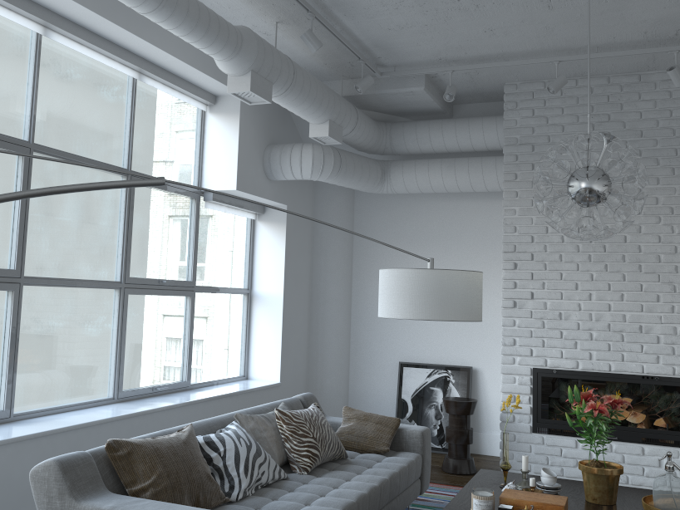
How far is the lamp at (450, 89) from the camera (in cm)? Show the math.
Edge pixels: (452, 71), (444, 99)
True size ≈ 22.7 cm
Apparent size = √((452 − 444)² + (99 − 71)²) = 29 px
Focal length ≈ 740 px
Depth = focal length × true size / apparent size = 740 × 22.7 / 29 = 579.2 cm
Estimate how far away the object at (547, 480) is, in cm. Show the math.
Edge pixels: (547, 467), (547, 493)
True size ≈ 13.2 cm
Apparent size = 493 − 467 = 26 px
Depth = focal length × true size / apparent size = 740 × 13.2 / 26 = 375.7 cm
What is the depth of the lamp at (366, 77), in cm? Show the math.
Edge pixels: (364, 61), (357, 92)
True size ≈ 24.5 cm
Apparent size = √((364 − 357)² + (92 − 61)²) = 32 px
Depth = focal length × true size / apparent size = 740 × 24.5 / 32 = 566.6 cm
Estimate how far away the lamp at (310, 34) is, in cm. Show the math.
Edge pixels: (307, 12), (318, 50)
True size ≈ 25.4 cm
Apparent size = √((318 − 307)² + (50 − 12)²) = 40 px
Depth = focal length × true size / apparent size = 740 × 25.4 / 40 = 469.9 cm
